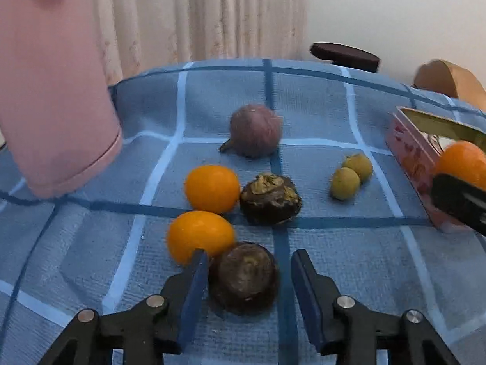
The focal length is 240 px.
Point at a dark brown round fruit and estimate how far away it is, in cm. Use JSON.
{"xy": [243, 278], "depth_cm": 11.7}
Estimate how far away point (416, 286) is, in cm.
12.7
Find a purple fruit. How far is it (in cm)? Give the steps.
Pixel: (254, 136)
Edges: (245, 157), (263, 105)
Apparent size = sqrt((263 - 245)^2 + (157 - 105)^2) = 55 px
Physical size: about 5.0 cm
Distance = focal length * physical size / apparent size = 240 * 5.0 / 55 = 21.8 cm
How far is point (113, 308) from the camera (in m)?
0.12
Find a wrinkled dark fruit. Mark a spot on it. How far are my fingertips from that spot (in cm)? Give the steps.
Where the fingertips would meet: pixel (247, 256), depth: about 13.1 cm
Wrinkled dark fruit: pixel (270, 198), depth: about 15.7 cm
Ahead = object depth - fingertip depth = 15.7 - 13.1 = 2.6 cm
Right of the fingertips: about 1.5 cm
Down from the fingertips: about -3.2 cm
Total distance = sqrt(ahead^2 + right^2 + down^2) = sqrt(2.6^2 + 1.5^2 + (-3.2)^2) = 4.4 cm
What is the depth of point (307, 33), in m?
2.04
